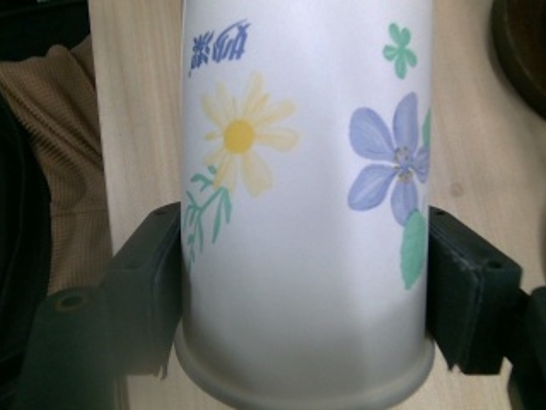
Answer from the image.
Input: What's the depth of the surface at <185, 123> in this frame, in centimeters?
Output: Around 6.4 centimeters.
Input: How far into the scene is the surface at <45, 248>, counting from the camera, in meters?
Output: The depth is 0.219 meters.
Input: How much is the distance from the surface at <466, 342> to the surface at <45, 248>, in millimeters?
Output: Just about 231 millimeters.
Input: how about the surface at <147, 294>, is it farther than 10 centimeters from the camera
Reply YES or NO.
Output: NO.
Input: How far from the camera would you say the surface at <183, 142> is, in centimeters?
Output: It's 6.5 centimeters away.
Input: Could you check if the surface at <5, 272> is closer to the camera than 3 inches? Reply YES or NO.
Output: NO.
